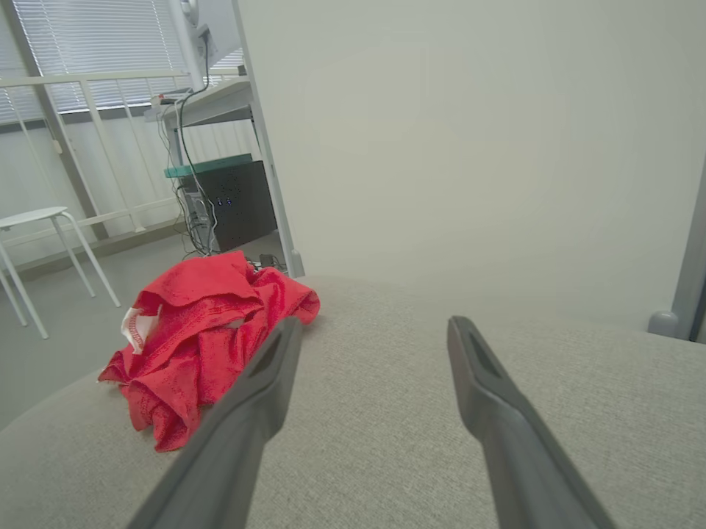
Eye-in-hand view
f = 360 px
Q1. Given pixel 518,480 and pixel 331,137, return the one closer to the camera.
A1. Pixel 518,480.

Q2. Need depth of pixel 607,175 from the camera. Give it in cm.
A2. 55.0 cm.

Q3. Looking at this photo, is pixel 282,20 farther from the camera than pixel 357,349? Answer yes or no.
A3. Yes.

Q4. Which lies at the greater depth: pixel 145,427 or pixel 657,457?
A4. Pixel 145,427.

